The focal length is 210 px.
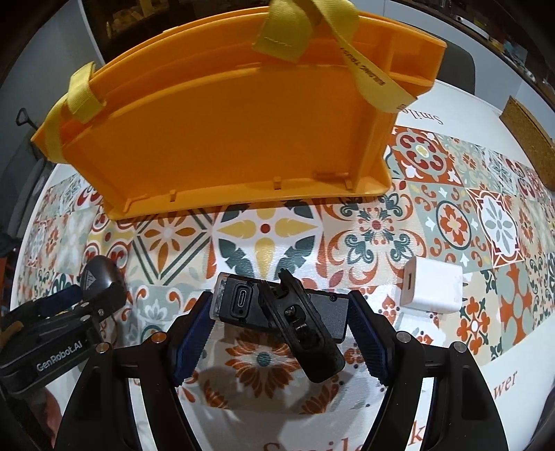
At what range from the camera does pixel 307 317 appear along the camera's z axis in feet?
0.245

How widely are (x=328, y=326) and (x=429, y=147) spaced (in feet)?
0.836

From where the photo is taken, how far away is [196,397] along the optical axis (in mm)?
118

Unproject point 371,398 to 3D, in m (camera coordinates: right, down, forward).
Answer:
(0.064, 0.113, 0.110)

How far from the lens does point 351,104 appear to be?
96 millimetres

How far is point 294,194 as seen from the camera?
16.5 cm

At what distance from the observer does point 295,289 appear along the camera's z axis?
0.273 feet

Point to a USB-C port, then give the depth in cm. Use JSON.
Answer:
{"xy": [241, 298], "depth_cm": 10.1}

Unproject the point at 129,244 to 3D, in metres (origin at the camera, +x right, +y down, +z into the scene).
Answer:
(-0.152, 0.006, 0.177)

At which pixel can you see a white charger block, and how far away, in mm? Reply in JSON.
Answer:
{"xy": [434, 286], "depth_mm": 118}

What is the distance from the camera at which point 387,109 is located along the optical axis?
0.292ft

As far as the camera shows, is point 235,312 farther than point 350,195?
No

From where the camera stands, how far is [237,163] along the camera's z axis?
0.149 metres

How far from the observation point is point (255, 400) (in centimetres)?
11.7

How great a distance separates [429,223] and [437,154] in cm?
11.8

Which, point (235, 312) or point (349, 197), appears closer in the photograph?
point (235, 312)

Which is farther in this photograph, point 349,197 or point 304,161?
point 349,197

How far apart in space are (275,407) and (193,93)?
19.6 cm

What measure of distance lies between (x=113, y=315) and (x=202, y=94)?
0.647 feet
